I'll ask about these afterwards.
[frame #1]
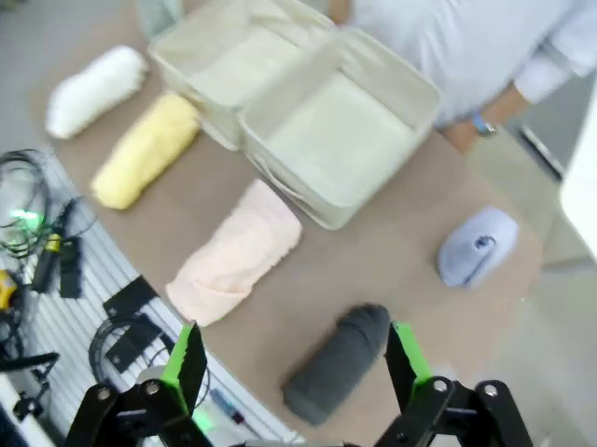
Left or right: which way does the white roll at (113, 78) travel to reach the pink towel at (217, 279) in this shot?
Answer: right
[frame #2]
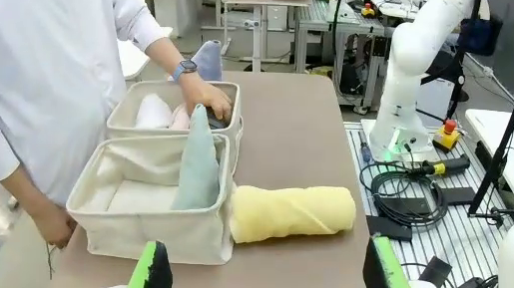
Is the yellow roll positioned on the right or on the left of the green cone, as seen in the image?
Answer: right
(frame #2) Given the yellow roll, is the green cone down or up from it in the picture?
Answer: up
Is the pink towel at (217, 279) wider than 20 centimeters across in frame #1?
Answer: no
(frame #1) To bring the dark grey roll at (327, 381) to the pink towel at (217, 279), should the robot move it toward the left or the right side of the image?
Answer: left
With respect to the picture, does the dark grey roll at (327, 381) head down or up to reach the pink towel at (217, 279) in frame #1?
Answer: up
